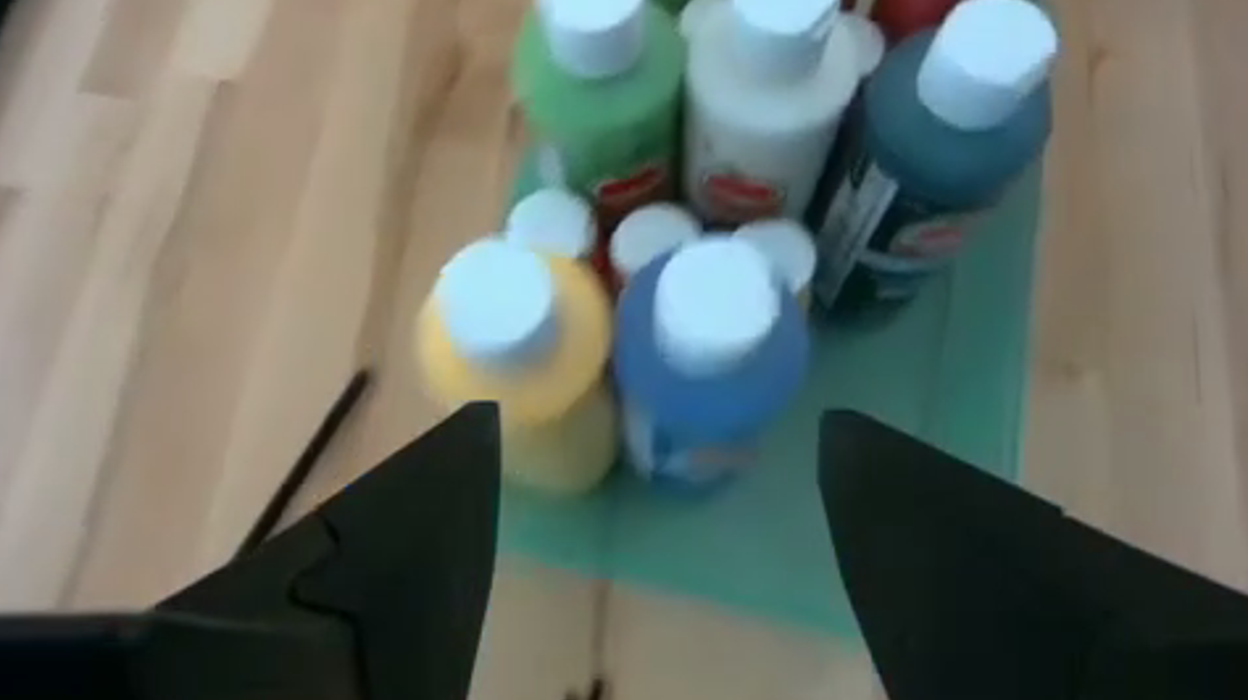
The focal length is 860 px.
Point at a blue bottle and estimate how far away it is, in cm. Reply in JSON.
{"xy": [712, 348], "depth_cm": 18.6}
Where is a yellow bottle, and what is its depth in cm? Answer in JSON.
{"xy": [520, 348], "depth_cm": 19.4}
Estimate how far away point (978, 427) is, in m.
0.34
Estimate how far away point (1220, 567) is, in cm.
31.1
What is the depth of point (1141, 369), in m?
0.34
